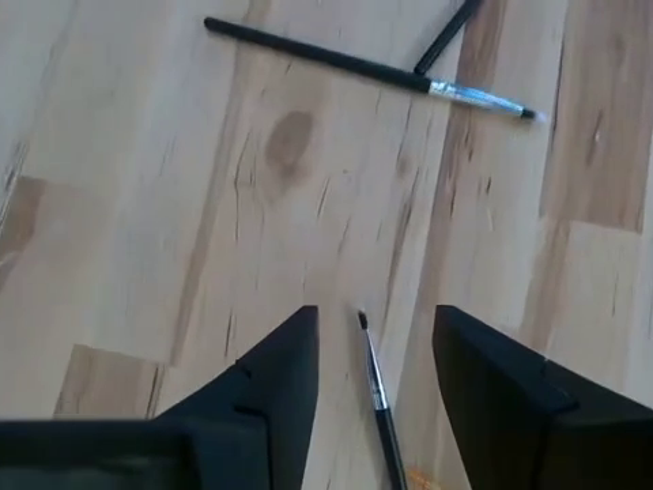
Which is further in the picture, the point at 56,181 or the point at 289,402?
the point at 56,181

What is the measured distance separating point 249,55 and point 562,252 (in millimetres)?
160

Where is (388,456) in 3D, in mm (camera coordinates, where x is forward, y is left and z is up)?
(169, -24, -82)

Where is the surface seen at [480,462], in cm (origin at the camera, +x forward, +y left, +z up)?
(7.7, -2.8, -3.9)

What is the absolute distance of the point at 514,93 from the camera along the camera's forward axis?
0.19 m

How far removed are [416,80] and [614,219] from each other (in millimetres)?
102

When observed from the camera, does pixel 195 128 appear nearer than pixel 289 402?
No

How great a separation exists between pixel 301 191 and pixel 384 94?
0.185 feet

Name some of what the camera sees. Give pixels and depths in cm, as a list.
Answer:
- small brush (376, 388): 17.4 cm

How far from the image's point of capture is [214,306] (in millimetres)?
181

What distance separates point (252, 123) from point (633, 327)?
7.08 inches

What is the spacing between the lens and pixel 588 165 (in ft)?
0.60

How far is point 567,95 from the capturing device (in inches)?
7.44

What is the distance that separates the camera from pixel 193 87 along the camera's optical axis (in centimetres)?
19.6

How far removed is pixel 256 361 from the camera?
7.3 cm

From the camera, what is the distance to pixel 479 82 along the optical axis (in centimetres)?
19.2

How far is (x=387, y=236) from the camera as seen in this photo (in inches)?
7.20
